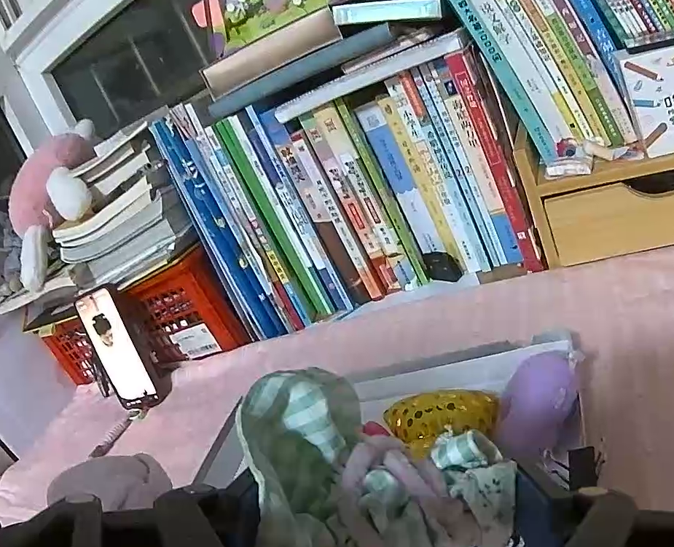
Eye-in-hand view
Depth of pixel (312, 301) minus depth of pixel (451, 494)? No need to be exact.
546 mm
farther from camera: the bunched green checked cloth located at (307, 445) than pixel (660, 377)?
No
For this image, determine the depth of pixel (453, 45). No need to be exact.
450 mm
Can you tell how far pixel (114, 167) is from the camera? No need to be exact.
616 mm
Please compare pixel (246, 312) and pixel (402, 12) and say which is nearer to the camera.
Pixel (402, 12)
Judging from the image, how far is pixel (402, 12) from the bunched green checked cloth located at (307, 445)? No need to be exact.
448 mm
